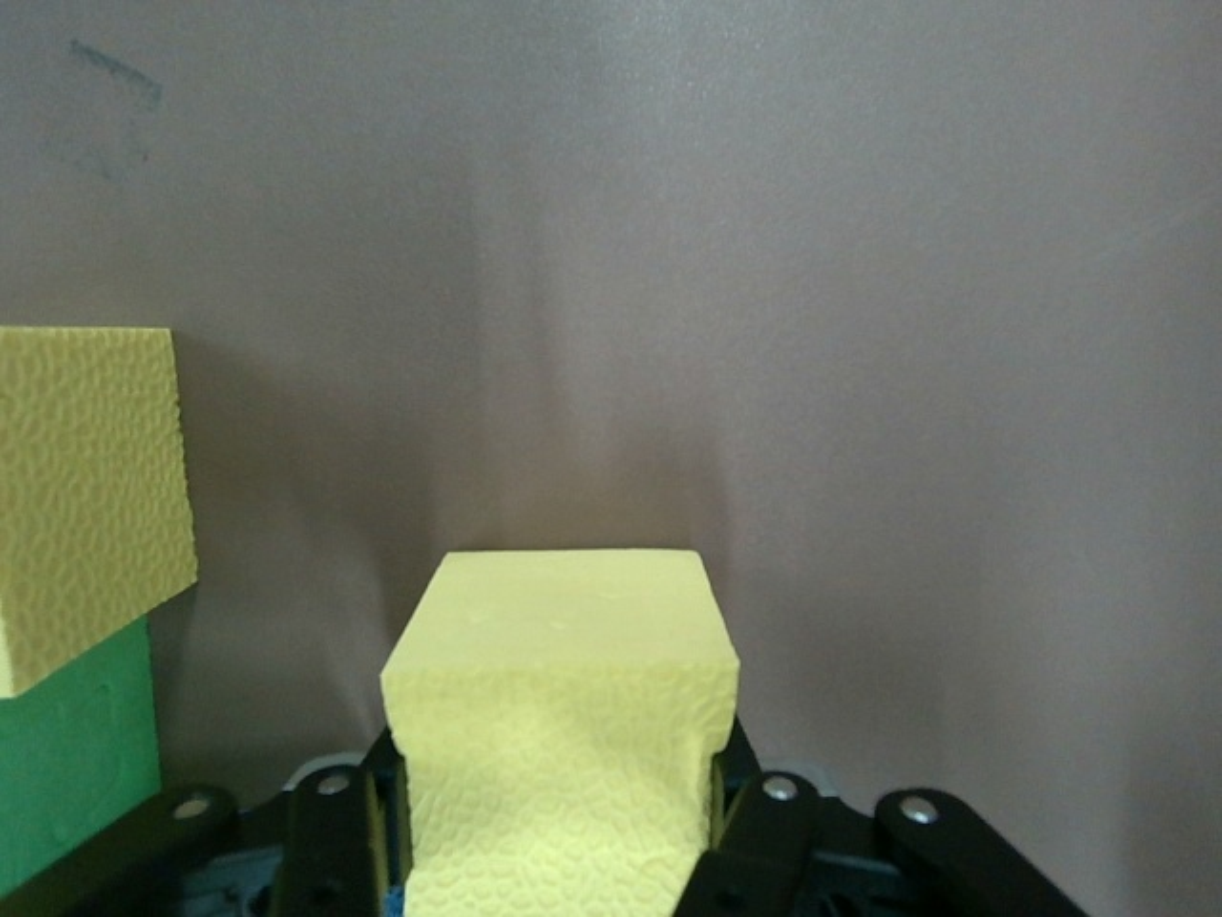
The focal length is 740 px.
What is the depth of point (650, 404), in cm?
17.6
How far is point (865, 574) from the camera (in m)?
0.186
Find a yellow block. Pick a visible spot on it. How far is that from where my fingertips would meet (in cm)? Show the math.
Where the fingertips would meet: at (570, 746), depth ≈ 16.4 cm
Yellow block: at (562, 682), depth ≈ 11.9 cm
Forward = object depth - fingertip depth = 11.9 - 16.4 = -4.5 cm
Right of the fingertips ≈ 0.2 cm
Down from the fingertips ≈ -2.7 cm
Straight-line distance = √(forward² + right² + down²) = √((-4.5)² + 0.2² + (-2.7)²) = 5.3 cm
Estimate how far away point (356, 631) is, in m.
0.182
